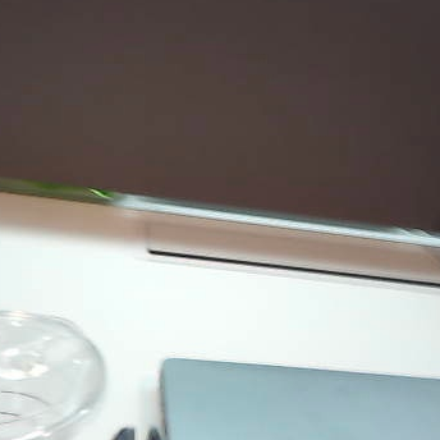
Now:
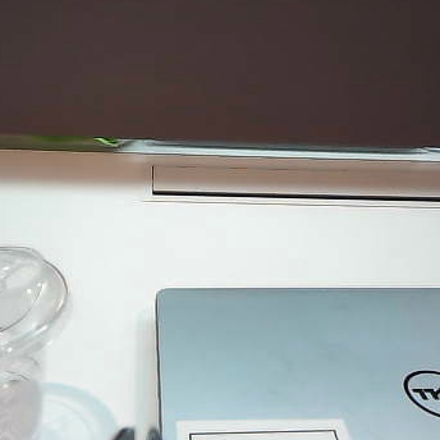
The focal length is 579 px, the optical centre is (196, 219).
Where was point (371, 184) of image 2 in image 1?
[357, 262]
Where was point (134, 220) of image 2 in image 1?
[132, 280]
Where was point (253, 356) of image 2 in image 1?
[261, 437]
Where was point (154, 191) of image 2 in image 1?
[150, 250]
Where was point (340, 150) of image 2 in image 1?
[327, 224]
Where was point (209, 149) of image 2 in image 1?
[201, 210]
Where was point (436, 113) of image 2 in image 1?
[421, 199]
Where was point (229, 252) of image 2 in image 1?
[226, 321]
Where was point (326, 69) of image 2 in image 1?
[322, 148]
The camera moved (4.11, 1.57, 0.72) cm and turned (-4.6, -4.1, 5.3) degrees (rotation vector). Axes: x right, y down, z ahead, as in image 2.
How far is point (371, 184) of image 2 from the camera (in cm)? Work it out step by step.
Match in image 1: (357, 262)
Lens distortion: small
Without the rotation = (357, 262) rotated by (4.6, 4.1, -5.3) degrees = (403, 199)
Shift in x = 403 - 371 = 32 px
Pixels from centre = 403 - 196 = 207 px
Depth = (focal length * move right - pixels from centre * move ahead) / shift = (579 * 4.11 - 207 * 0.72) / 32 = (2379.69 - 149.04) / 32 = 2230.65 / 32 = 69.7 cm
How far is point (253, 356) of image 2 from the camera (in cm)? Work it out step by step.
Match in image 1: (261, 437)
Lens distortion: small
Without the rotation = (261, 437) rotated by (4.6, 4.1, -5.3) degrees = (319, 379)
Shift in x = 319 - 253 = 66 px
Pixels from centre = 319 - 196 = 123 px
Depth = (focal length * move right - pixels from centre * move ahead) / shift = (579 * 4.11 - 123 * 0.72) / 66 = (2379.69 - 88.56) / 66 = 2291.13 / 66 = 34.7 cm
